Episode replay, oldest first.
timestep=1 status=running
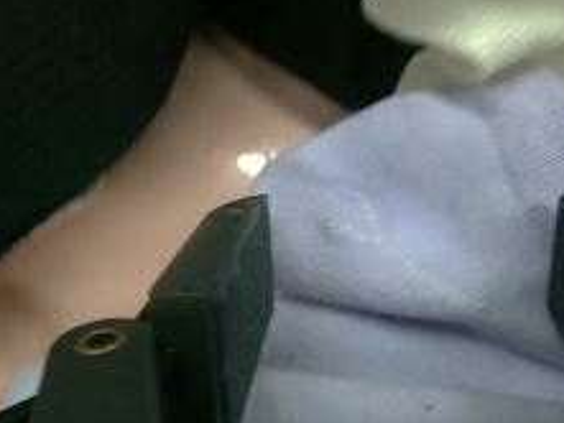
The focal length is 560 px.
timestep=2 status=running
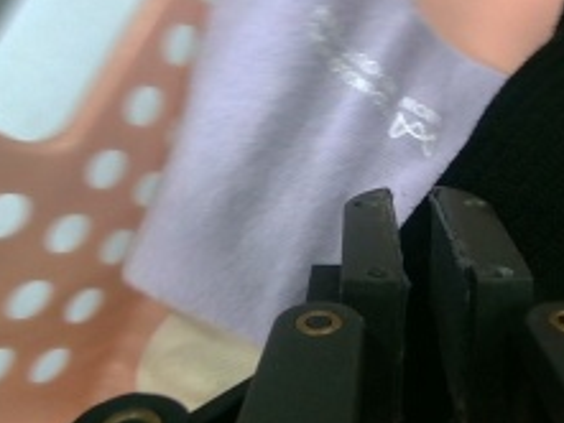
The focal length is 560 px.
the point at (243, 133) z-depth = 9.8 centimetres.
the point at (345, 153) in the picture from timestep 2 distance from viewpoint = 10.9 centimetres.
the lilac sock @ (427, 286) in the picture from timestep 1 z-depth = 9.9 centimetres.
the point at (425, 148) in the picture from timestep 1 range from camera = 10.6 centimetres.
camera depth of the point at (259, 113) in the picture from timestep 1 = 14.8 centimetres.
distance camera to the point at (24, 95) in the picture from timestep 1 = 11.8 centimetres.
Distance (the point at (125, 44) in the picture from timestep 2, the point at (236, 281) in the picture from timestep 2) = 4.8 centimetres.
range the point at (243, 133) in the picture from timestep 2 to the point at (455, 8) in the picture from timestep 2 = 7.6 centimetres.
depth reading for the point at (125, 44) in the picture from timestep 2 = 10.8 centimetres.
